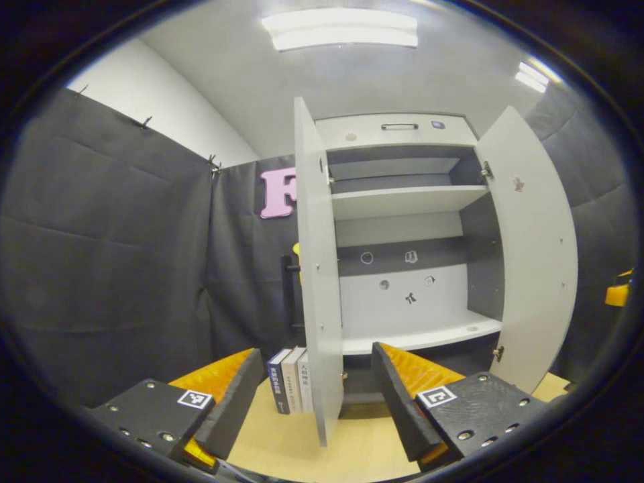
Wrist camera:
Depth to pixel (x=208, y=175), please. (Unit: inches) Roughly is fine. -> It's roughly 45 in from the lens.
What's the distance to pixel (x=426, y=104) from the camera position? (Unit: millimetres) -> I'd say 1561 mm.
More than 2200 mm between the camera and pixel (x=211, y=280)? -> no
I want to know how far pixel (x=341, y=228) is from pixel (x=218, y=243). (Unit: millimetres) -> Best guess: 685 mm.
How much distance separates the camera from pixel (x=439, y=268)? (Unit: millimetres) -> 725 mm, roughly.
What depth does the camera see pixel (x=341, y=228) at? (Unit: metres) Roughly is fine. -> Close to 0.79 m.
